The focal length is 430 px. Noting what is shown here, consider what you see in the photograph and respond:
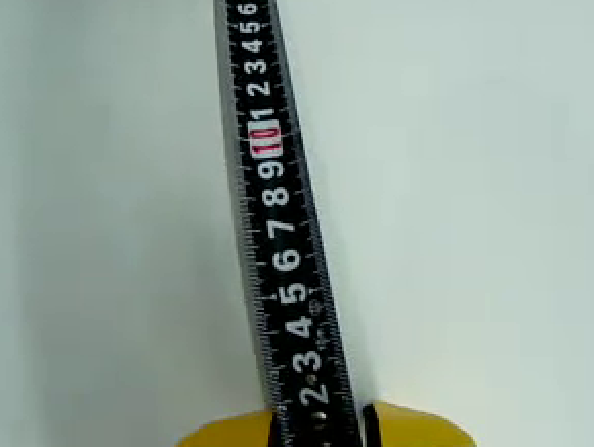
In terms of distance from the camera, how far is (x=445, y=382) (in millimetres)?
129

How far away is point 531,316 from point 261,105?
0.116 metres

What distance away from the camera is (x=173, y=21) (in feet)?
0.565

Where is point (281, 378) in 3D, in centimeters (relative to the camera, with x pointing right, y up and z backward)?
(-0.4, -4.1, -11.1)

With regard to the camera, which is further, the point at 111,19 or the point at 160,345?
the point at 111,19

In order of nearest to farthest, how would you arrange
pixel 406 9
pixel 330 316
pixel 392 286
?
1. pixel 330 316
2. pixel 392 286
3. pixel 406 9

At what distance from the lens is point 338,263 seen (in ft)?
0.465

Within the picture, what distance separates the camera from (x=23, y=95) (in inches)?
6.78

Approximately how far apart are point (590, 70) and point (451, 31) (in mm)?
67

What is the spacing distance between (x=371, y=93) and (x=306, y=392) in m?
0.107

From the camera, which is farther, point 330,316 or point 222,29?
point 222,29

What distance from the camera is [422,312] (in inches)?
5.33

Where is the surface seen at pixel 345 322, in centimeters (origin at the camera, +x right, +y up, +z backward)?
(1.5, -3.2, -13.7)

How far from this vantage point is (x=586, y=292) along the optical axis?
130 millimetres

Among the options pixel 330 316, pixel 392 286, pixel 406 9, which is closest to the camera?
pixel 330 316

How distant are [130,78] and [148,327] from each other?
0.101 metres

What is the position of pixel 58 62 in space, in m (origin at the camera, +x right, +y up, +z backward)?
(-0.115, 0.075, -0.174)

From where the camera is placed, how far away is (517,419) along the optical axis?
0.123m

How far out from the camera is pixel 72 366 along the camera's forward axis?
141mm

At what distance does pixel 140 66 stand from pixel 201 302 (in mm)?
102

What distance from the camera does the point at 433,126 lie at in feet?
0.492

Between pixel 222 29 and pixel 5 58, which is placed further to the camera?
pixel 5 58

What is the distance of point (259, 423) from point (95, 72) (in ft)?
0.517
